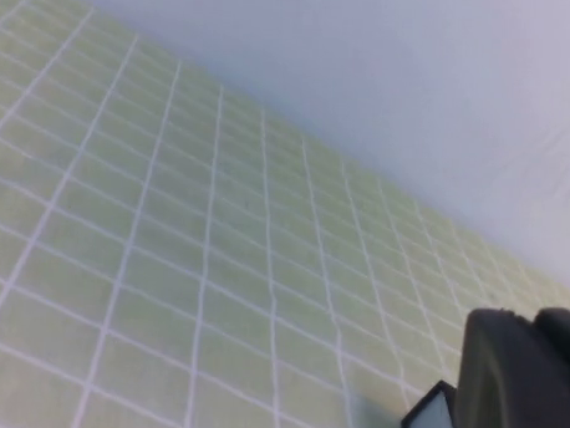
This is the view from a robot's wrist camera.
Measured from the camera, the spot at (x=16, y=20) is 24.3 inches away.
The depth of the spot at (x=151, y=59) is 28.6 inches.
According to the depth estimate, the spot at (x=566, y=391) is 3.5 inches from the camera.
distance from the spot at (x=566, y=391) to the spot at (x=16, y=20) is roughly 24.2 inches
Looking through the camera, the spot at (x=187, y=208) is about 20.2 inches away.
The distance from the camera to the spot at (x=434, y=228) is 32.4 inches.
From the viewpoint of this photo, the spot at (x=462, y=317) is 25.5 inches away.
